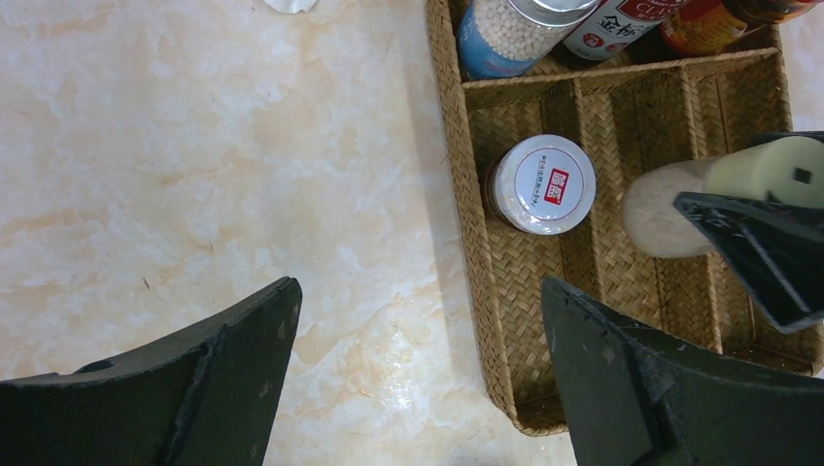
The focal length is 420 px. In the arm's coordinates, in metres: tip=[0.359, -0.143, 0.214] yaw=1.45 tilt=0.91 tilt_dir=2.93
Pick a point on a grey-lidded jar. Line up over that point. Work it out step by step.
Grey-lidded jar: at (513, 29)
Spot straight below the gripper: (390, 265)
Error right in the picture ≈ 0.058 m
Error up in the picture ≈ 0.133 m
Picture right, in the arm's axes = (cos(yaw), sin(yaw)) = (cos(1.45), sin(1.45)) = (0.121, 0.993)
Picture up, in the arm's axes = (-sin(yaw), cos(yaw)) = (-0.993, 0.121)
Move = error right × picture right + error up × picture up = 0.058 × (0.121, 0.993) + 0.133 × (-0.993, 0.121) = (-0.125, 0.074) m
Target = tip + move = (0.359, -0.143) + (-0.125, 0.074) = (0.234, -0.069) m
Length of the move = √((-0.125)² + 0.074²) = 0.145 m
Lined up before the move (within 0.02 m)? 0.145 ≥ 0.02, so no
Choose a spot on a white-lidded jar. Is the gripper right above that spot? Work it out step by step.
White-lidded jar: at (539, 183)
Spot straight below the gripper: (390, 265)
Error right in the picture ≈ 0.084 m
Error up in the picture ≈ 0.054 m
Picture right, in the arm's axes = (cos(yaw), sin(yaw)) = (cos(1.45), sin(1.45)) = (0.121, 0.993)
Picture up, in the arm's axes = (-sin(yaw), cos(yaw)) = (-0.993, 0.121)
Move = error right × picture right + error up × picture up = 0.084 × (0.121, 0.993) + 0.054 × (-0.993, 0.121) = (-0.043, 0.090) m
Target = tip + move = (0.359, -0.143) + (-0.043, 0.090) = (0.316, -0.053) m
Length of the move = √((-0.043)² + 0.090²) = 0.100 m
Lined up (within 0.02 m)? 0.100 ≥ 0.02, so no
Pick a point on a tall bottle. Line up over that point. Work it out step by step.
Tall bottle: at (710, 23)
Spot straight below the gripper: (390, 265)
Error right in the picture ≈ 0.211 m
Error up in the picture ≈ 0.169 m
Picture right, in the arm's axes = (cos(yaw), sin(yaw)) = (cos(1.45), sin(1.45)) = (0.121, 0.993)
Picture up, in the arm's axes = (-sin(yaw), cos(yaw)) = (-0.993, 0.121)
Move = error right × picture right + error up × picture up = 0.211 × (0.121, 0.993) + 0.169 × (-0.993, 0.121) = (-0.142, 0.230) m
Target = tip + move = (0.359, -0.143) + (-0.142, 0.230) = (0.217, 0.087) m
Length of the move = √((-0.142)² + 0.230²) = 0.270 m
Lined up before the move (within 0.02 m)? 0.270 ≥ 0.02, so no
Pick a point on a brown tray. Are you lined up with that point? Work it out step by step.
Brown tray: at (650, 116)
Spot straight below the gripper: (390, 265)
Error right in the picture ≈ 0.212 m
Error up in the picture ≈ 0.126 m
Picture right, in the arm's axes = (cos(yaw), sin(yaw)) = (cos(1.45), sin(1.45)) = (0.121, 0.993)
Picture up, in the arm's axes = (-sin(yaw), cos(yaw)) = (-0.993, 0.121)
Move = error right × picture right + error up × picture up = 0.212 × (0.121, 0.993) + 0.126 × (-0.993, 0.121) = (-0.099, 0.226) m
Target = tip + move = (0.359, -0.143) + (-0.099, 0.226) = (0.260, 0.083) m
Length of the move = √((-0.099)² + 0.226²) = 0.247 m
Lined up (within 0.02 m)? 0.247 ≥ 0.02, so no
